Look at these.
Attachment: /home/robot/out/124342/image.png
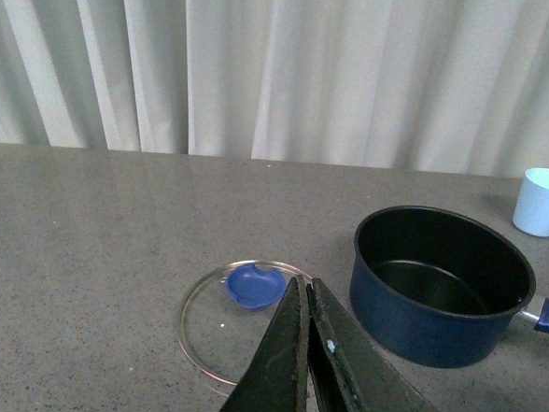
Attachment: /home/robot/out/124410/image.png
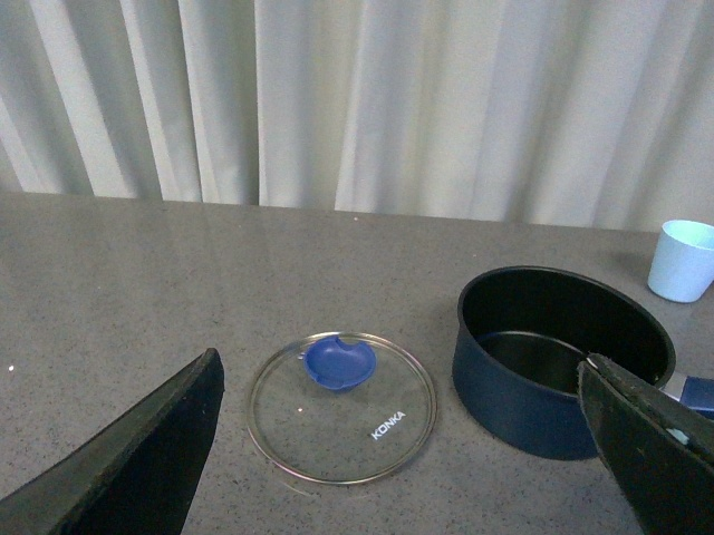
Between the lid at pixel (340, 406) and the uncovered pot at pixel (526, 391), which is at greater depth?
the lid

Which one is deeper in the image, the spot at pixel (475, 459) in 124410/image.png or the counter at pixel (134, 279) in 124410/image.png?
the counter at pixel (134, 279) in 124410/image.png

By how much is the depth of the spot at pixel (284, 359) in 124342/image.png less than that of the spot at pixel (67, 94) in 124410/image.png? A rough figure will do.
61 cm

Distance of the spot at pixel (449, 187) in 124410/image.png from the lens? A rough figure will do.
approximately 71 cm

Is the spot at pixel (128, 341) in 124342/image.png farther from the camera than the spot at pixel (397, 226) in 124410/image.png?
no

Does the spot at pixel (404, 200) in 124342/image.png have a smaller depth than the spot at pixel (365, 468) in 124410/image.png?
no

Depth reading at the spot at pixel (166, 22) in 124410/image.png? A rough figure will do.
approximately 61 cm

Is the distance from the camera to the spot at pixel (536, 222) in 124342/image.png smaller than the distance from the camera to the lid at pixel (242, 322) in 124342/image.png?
no

